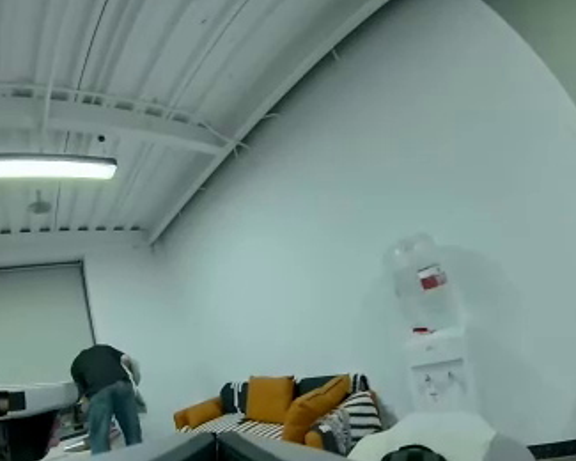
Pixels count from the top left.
**What depth does the camera see the surface at (410, 277) at? Reply in plain English.**
The camera sees the surface at (410, 277) at a depth of 1.29 metres.

**Of the two, the surface at (112, 277) and the surface at (332, 335), which is closest to the camera? Reply in plain English.**
Comparing how far the surface at (112, 277) and the surface at (332, 335) are from the camera, the nearer is the surface at (332, 335).

**distance camera the surface at (380, 332)
Reply in plain English.**
The range from the camera to the surface at (380, 332) is 1.62 metres.

**The surface at (436, 133) vs the surface at (215, 295), which is nearer the lens? Reply in plain English.**
Between the surface at (215, 295) and the surface at (436, 133), the nearer to the camera turns out to be the surface at (436, 133).

**Range to the surface at (149, 236)? Reply in plain English.**
Relative to the camera, the surface at (149, 236) sits at a depth of 3.46 metres.

